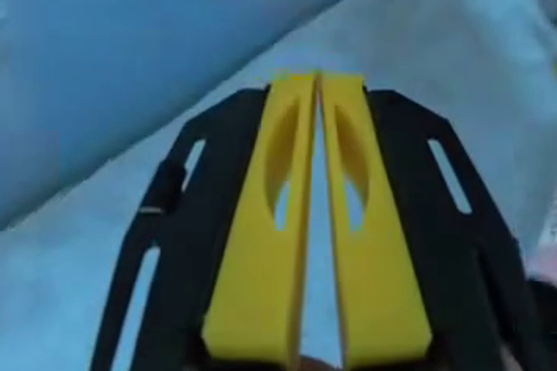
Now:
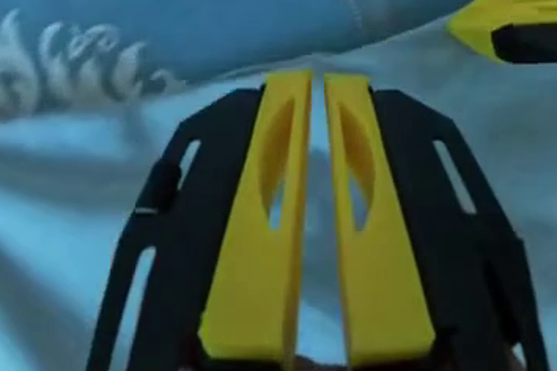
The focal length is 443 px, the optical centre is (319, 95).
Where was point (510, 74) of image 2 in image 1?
hidden
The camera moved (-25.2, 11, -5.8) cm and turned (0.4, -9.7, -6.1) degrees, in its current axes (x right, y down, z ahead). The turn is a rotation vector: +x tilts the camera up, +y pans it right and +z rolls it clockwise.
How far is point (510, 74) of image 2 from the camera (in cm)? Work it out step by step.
Same point in image 1: hidden, so can't triangulate
Estimated depth ≈ 37.0 cm
